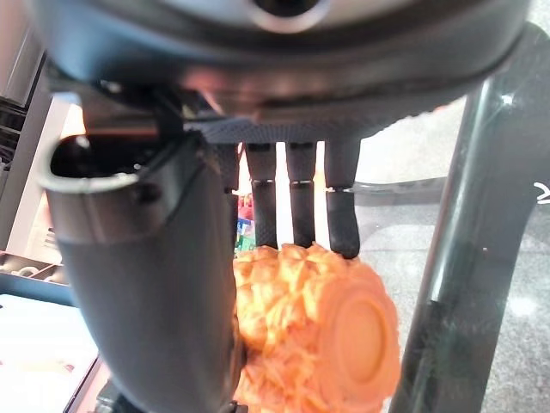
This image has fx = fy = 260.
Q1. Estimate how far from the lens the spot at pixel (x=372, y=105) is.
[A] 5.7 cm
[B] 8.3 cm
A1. A

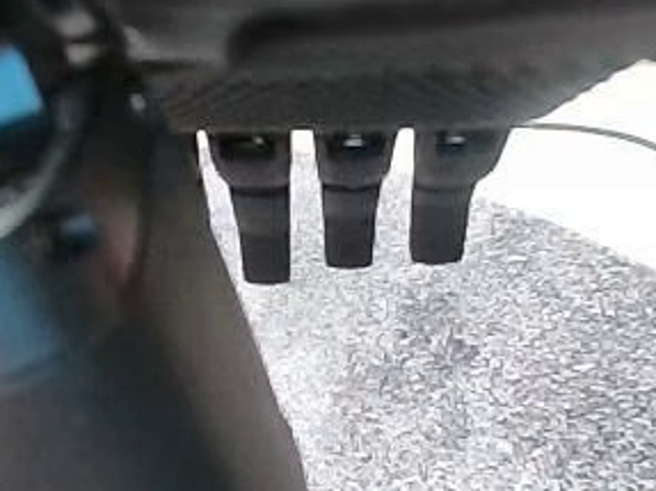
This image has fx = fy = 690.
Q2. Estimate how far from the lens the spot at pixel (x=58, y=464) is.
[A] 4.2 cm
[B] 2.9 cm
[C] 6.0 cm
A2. C

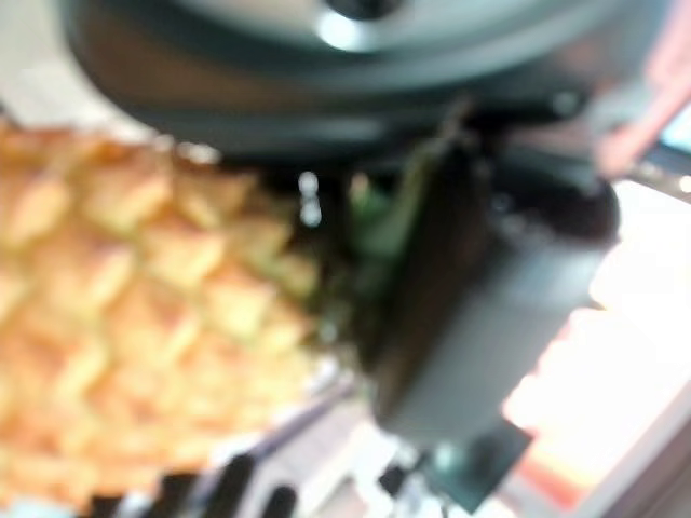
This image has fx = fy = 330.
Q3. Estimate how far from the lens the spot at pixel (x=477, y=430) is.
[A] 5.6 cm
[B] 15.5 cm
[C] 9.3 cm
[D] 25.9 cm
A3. C

